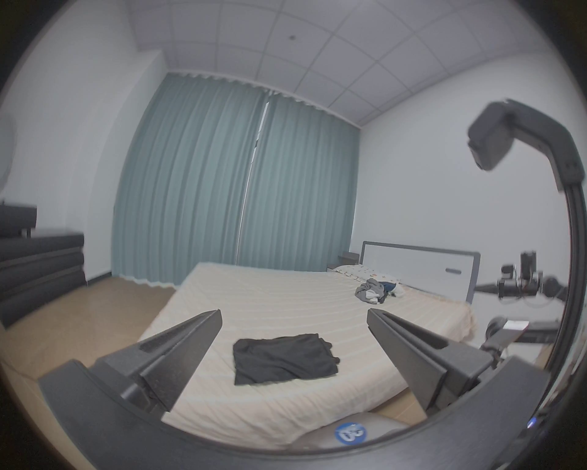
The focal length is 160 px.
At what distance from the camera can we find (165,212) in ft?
4.991

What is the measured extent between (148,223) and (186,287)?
1.328 metres

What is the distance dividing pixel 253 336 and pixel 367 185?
2406 mm

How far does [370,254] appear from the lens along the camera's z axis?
79.31 inches

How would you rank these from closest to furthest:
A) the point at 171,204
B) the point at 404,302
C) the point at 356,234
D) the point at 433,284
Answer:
1. the point at 404,302
2. the point at 433,284
3. the point at 171,204
4. the point at 356,234

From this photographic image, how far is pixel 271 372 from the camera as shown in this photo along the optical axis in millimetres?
336

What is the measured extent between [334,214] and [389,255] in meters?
0.977

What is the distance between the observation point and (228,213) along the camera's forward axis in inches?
70.91

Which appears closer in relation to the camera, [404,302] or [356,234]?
[404,302]

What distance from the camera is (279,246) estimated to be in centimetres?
205.0

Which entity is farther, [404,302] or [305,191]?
[305,191]

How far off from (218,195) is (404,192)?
220.6 centimetres

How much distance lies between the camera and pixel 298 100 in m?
2.013

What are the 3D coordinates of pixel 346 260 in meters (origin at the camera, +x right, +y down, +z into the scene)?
(0.817, 0.379, 2.341)

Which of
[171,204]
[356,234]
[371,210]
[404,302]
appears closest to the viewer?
[404,302]

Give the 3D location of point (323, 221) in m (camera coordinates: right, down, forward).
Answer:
(0.447, -0.203, 2.271)

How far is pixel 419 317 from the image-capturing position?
73.8cm

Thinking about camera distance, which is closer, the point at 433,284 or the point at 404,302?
the point at 404,302

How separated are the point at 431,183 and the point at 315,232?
5.126ft

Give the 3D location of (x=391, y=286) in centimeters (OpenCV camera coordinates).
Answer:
(81.4, 42.0, 115.1)

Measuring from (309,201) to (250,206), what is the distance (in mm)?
810

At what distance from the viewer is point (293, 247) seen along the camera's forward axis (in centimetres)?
212.1

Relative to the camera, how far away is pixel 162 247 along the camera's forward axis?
1.532 metres
